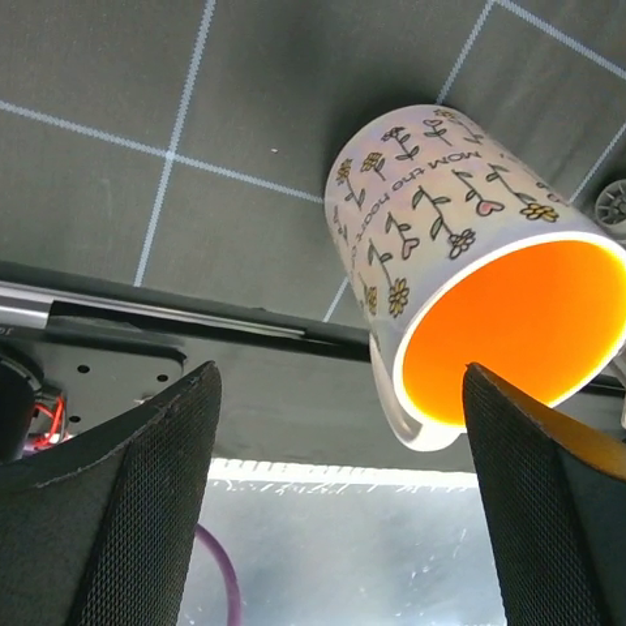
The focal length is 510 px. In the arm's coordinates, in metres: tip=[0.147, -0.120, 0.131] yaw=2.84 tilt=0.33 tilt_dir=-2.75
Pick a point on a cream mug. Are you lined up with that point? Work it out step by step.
Cream mug: pixel (471, 264)
Where the gripper would land: (276, 197)
Gap right in the picture ≈ 0.038 m
Gap up in the picture ≈ 0.032 m, after correcting for the viewing angle (in raw pixels, the point is below the landing spot)
Picture right, in the arm's axes = (cos(yaw), sin(yaw)) = (cos(2.84), sin(2.84)) = (-0.955, 0.297)
Picture up, in the arm's axes = (-sin(yaw), cos(yaw)) = (-0.297, -0.955)
Move = gap right · picture right + gap up · picture up = 0.038 · (-0.955, 0.297) + 0.032 · (-0.297, -0.955) = (-0.046, -0.019) m
Goal = tip + move = (0.147, -0.120) + (-0.046, -0.019) = (0.101, -0.139) m
Length of the move = √((-0.046)² + (-0.019)²) = 0.050 m
Lined up (within 0.02 m)? 0.050 ≥ 0.02, so no
